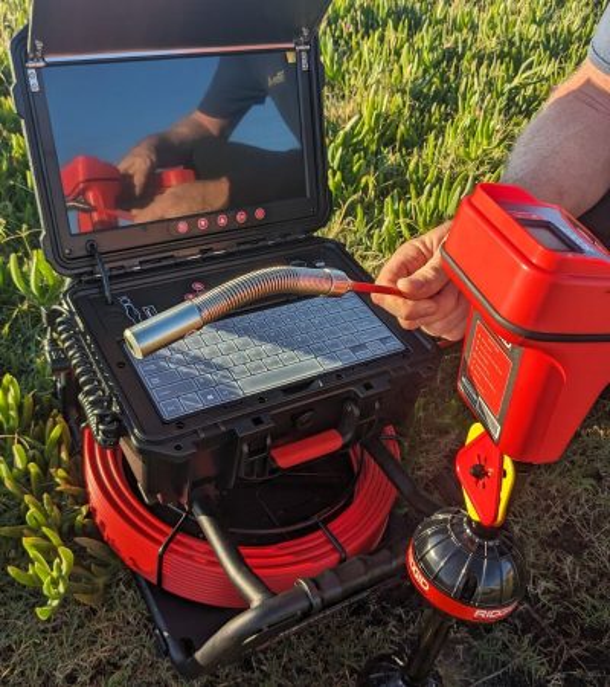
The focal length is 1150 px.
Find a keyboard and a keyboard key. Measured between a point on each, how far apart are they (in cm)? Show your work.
Keyboard: at (263, 351), depth ≈ 120.6 cm
Keyboard key: at (279, 376), depth ≈ 117.9 cm
Difference across the image ≈ 3.1 cm
Depth difference = 120.6 - 117.9 = 2.7 cm
Total distance = sqrt(difference across the image^2 + depth difference^2) = sqrt(3.1^2 + 2.7^2) = 4.1 cm
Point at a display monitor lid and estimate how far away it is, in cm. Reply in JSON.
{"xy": [194, 171], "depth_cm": 127.6}
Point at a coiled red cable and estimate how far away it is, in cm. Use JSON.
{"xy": [202, 559], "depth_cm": 119.9}
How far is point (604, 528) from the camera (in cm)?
145.1
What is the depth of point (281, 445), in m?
1.197
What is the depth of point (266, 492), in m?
1.303
